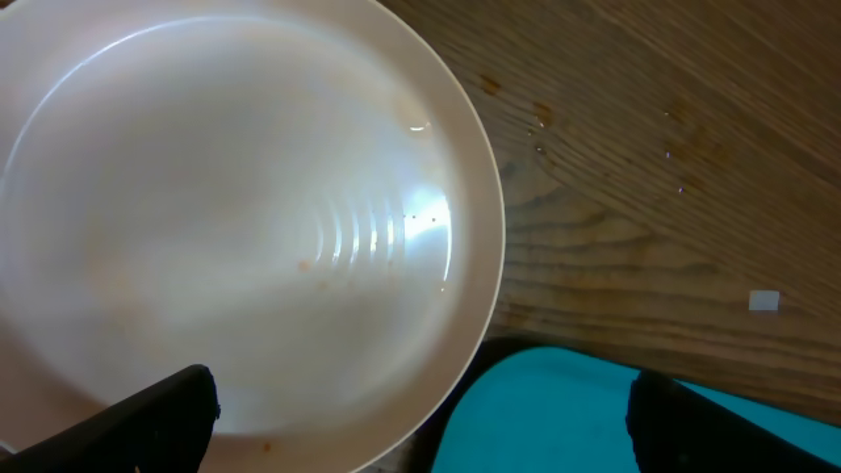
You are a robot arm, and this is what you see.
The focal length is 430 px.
The gripper's remaining advance to be level with the top plate at column 250, row 209 is 8.6 cm.
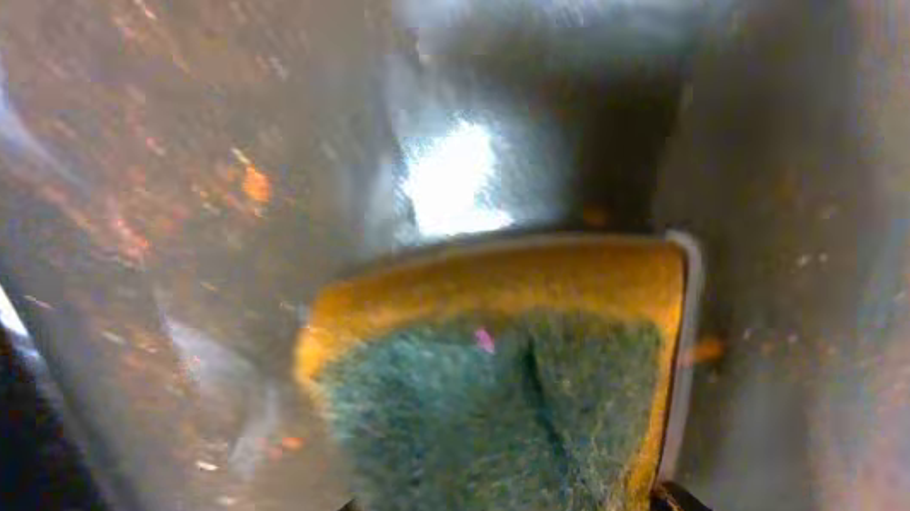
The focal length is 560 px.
The gripper's remaining advance to be level with the black tray at column 837, row 257 is 1.0 cm.
